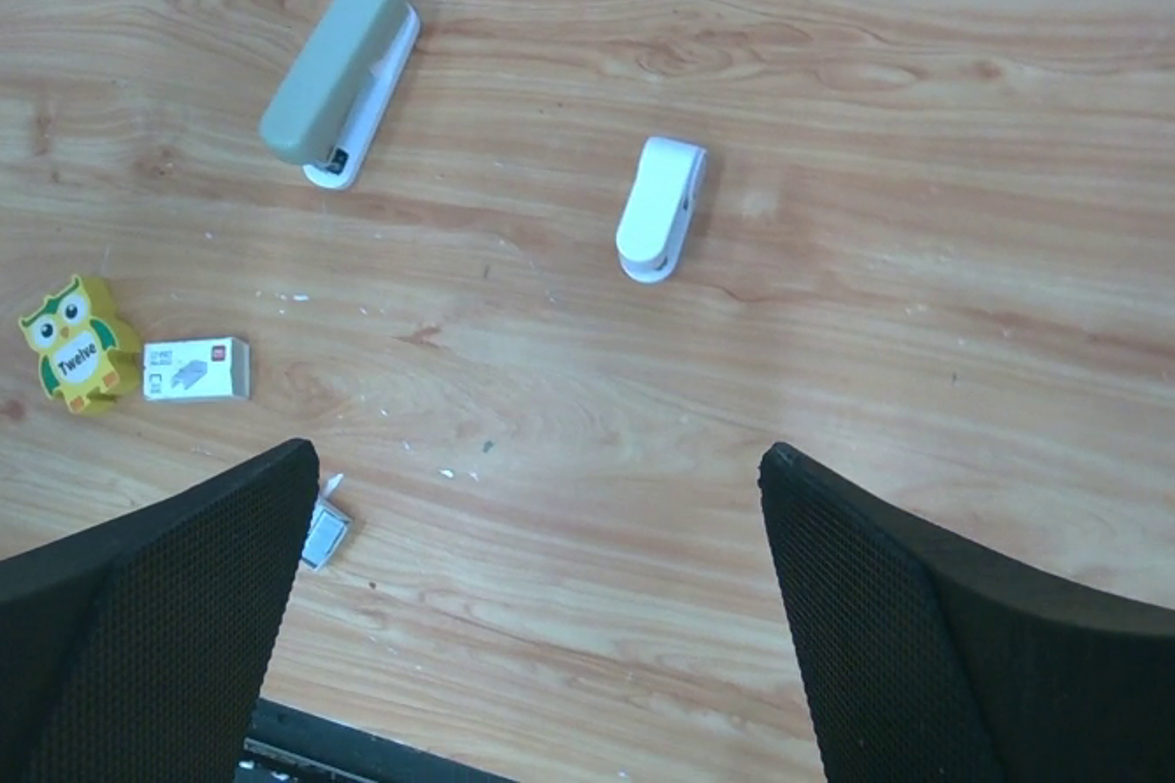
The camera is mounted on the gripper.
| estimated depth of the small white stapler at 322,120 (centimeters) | 36.1 |
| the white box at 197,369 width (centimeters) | 3.3 |
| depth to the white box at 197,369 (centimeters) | 40.1 |
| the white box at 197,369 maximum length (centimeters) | 5.8 |
